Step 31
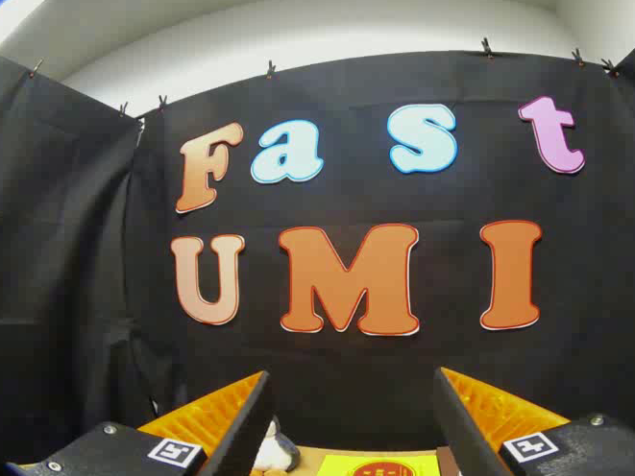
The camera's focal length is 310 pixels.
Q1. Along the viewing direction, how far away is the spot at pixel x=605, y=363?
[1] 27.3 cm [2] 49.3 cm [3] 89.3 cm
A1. 2

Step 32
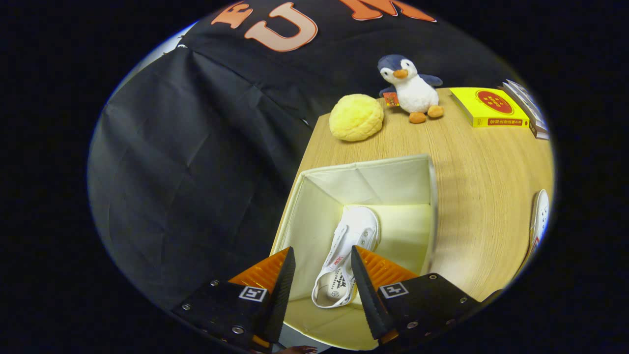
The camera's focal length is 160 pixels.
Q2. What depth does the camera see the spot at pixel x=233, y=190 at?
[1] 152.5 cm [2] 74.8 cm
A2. 2

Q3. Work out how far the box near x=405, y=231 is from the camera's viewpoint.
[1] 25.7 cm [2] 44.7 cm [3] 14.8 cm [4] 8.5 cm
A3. 1

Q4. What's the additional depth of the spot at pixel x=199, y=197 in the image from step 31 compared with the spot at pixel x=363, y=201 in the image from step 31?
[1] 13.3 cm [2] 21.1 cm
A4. 2

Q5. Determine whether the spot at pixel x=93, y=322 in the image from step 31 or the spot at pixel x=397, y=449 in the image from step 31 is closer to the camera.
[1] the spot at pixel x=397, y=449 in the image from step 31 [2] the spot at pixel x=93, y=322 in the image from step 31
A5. 1

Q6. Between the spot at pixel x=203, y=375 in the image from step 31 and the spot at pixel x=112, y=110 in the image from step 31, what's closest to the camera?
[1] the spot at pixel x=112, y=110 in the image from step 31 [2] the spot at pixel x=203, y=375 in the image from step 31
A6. 2

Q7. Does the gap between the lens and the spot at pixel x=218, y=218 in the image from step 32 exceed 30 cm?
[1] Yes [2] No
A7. 1

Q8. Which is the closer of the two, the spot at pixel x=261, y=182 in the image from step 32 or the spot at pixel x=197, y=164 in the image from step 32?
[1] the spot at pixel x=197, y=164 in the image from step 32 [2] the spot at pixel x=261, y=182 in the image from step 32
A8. 1

